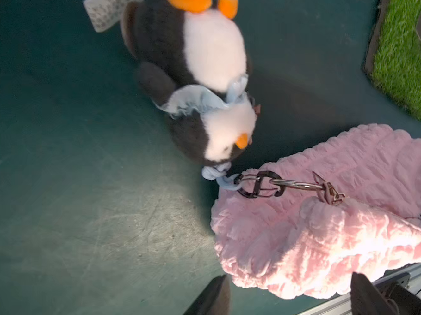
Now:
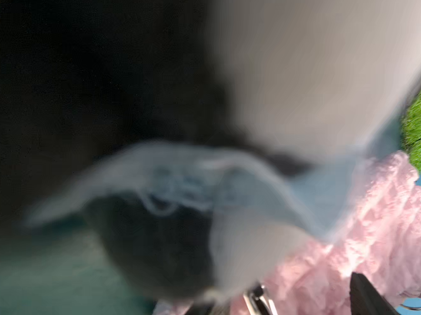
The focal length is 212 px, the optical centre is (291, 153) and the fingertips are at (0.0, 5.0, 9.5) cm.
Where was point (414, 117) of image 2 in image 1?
[386, 77]
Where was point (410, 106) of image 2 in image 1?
[372, 71]
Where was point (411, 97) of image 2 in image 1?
[368, 64]
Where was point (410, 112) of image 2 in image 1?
[377, 76]
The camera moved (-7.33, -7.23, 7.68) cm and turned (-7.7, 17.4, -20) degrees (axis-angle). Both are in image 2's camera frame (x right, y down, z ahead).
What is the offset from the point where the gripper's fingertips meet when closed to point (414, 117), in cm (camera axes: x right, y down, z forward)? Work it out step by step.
In image 1: (386, 77)
Lens distortion: small
Without the rotation = (386, 77) rotated by (7.7, -17.4, 20) degrees = (343, 78)
Disparity in x = 343 − 414 = -71 px
Pixels from centre = 343 − 291 = 52 px
Depth = (focal length × move right − pixels from centre × move ahead) / disparity = (212 × (-7.33) − 52 × 7.68) / (-71) = (-1553.96 − 399.36) / (-71) = -1953.32 / (-71) = 27.5 cm
Right of the camera ≈ 16.0 cm
Down from the camera ≈ -4.3 cm
From the fingertips = (right, down, depth) − fingertips = (16.0, -4.3, 27.5) − (0.0, 5.0, 9.5) = (16.0, -9.3, 18.0) cm
Would closing now pinch that exact spot? no
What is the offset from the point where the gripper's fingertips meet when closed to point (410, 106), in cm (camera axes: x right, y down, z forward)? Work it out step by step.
In image 1: (372, 71)
Lens distortion: small
Without the rotation = (372, 71) rotated by (7.7, -17.4, 20) degrees = (334, 67)
Disparity in x = 334 − 410 = -76 px
Pixels from centre = 334 − 291 = 43 px
Depth = (focal length × move right − pixels from centre × move ahead) / disparity = (212 × (-7.33) − 43 × 7.68) / (-76) = (-1553.96 − 330.24) / (-76) = -1884.2 / (-76) = 24.8 cm
Right of the camera ≈ 14.0 cm
Down from the camera ≈ -5.1 cm
From the fingertips = (right, down, depth) − fingertips = (14.0, -5.1, 24.8) − (0.0, 5.0, 9.5) = (14.0, -10.1, 15.3) cm
Would closing now pinch that exact spot? no
